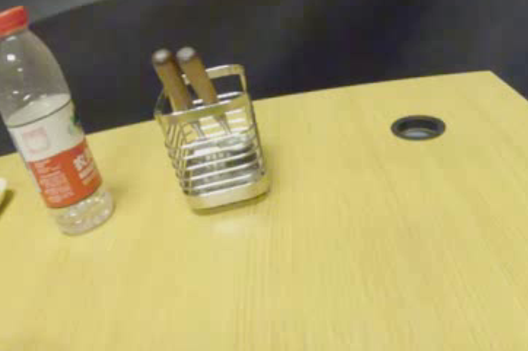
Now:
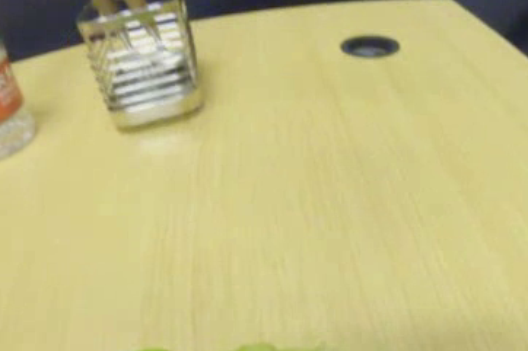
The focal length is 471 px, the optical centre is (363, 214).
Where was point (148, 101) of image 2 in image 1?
[220, 186]
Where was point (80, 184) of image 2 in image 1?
[163, 259]
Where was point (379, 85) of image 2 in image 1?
[428, 165]
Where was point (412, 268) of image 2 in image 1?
[461, 336]
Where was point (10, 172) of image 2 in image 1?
[92, 245]
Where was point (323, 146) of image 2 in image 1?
[381, 226]
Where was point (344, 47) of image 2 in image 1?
[395, 129]
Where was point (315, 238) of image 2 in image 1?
[378, 311]
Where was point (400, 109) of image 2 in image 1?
[448, 189]
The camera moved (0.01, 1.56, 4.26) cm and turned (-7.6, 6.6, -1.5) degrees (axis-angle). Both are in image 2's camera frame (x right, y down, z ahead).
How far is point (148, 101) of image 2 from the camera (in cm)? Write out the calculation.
Same point in image 1: (220, 186)
Lens distortion: too large to triangulate
Estimated depth ≈ 31.8 cm
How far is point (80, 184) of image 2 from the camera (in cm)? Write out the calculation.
Same point in image 1: (163, 259)
Lens distortion: too large to triangulate
Estimated depth ≈ 28.3 cm
